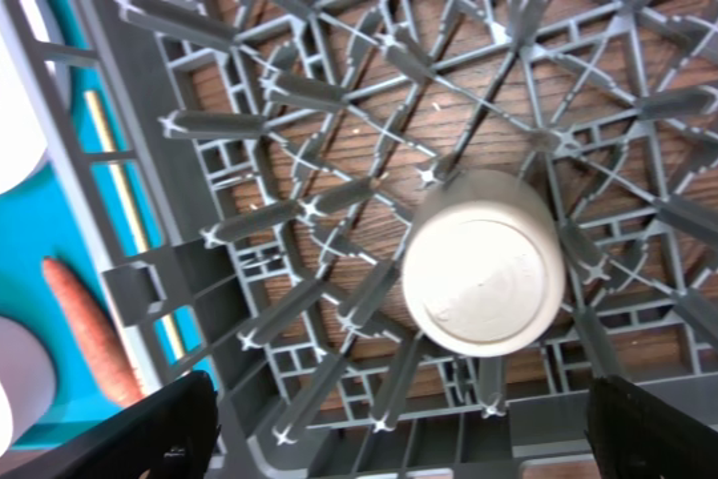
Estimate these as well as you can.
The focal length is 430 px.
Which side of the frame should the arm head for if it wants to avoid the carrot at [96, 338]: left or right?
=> right
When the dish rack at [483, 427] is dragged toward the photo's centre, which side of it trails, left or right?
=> right
